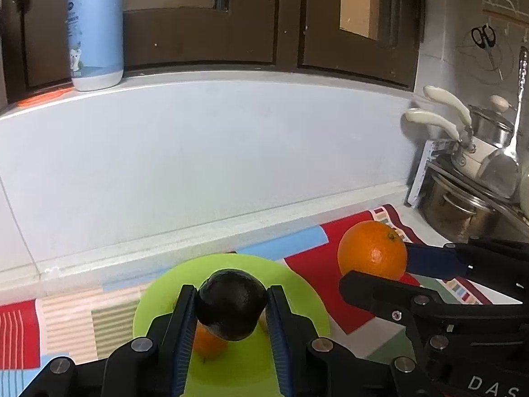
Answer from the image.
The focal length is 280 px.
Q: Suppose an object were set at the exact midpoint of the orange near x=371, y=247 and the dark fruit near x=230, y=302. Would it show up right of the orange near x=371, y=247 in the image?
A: no
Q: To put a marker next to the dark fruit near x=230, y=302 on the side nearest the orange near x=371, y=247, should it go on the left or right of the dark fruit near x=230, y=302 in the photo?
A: right
